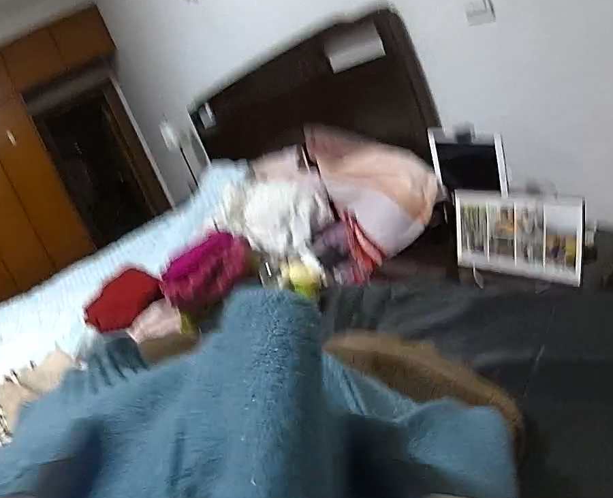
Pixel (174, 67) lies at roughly 2.44m from the camera.
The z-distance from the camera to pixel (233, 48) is 1.80m.
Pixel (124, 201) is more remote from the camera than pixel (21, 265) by 1.32m.
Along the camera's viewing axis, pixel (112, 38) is 3.13m out.
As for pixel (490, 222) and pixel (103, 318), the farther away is pixel (103, 318).
